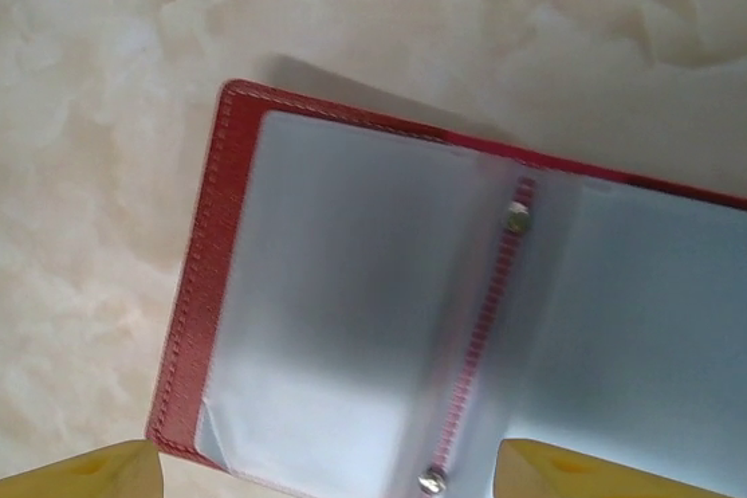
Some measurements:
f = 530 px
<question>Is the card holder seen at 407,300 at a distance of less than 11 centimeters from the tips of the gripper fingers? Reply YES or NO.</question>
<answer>YES</answer>
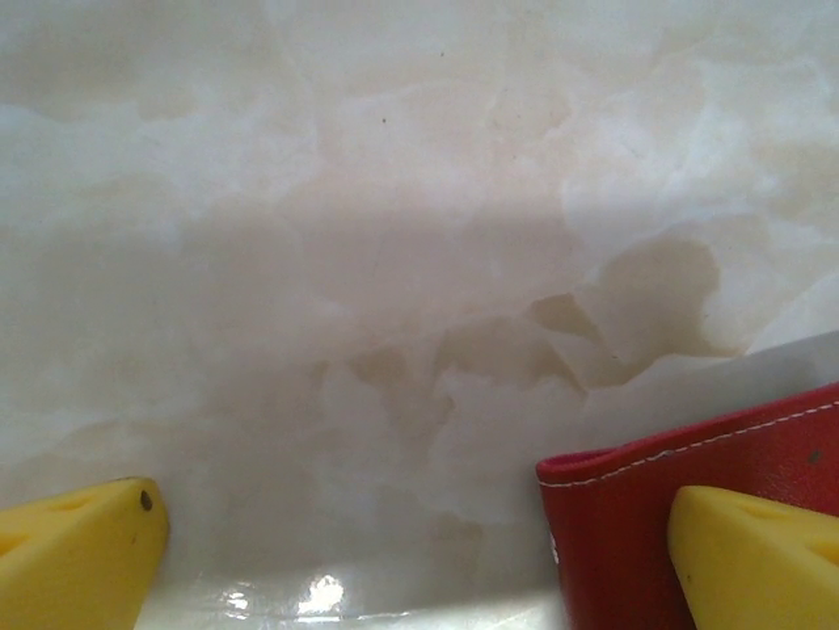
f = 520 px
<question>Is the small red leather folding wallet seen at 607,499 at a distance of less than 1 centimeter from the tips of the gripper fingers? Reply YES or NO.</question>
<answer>NO</answer>
